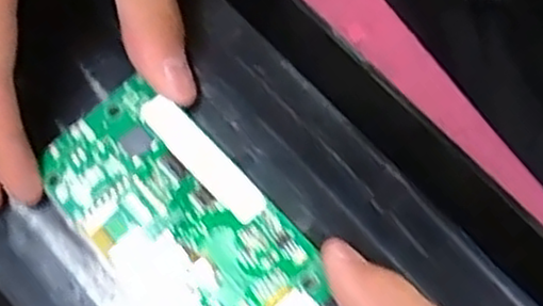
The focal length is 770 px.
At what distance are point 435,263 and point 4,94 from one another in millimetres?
139

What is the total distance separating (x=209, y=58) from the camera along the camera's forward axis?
25.6 cm

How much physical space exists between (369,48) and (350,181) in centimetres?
4.6

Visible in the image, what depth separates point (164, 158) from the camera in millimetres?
247

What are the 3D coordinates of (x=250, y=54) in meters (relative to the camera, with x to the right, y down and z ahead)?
(-0.007, -0.033, 0.257)

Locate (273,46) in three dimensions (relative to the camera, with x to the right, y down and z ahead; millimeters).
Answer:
(1, -36, 258)

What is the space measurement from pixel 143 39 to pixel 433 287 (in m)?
0.119

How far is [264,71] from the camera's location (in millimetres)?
257

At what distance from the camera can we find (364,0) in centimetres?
26.1

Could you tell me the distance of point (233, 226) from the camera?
0.783ft

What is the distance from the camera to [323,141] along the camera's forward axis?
25.3 cm

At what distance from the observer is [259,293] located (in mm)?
233

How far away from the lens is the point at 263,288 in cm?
23.3

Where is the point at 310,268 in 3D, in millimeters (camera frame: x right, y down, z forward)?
(12, 34, 232)

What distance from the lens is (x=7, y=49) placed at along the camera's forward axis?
8.81 inches

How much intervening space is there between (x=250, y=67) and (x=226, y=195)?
4.5 cm

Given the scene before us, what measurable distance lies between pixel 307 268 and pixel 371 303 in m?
0.032

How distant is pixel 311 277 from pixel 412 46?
8.6cm
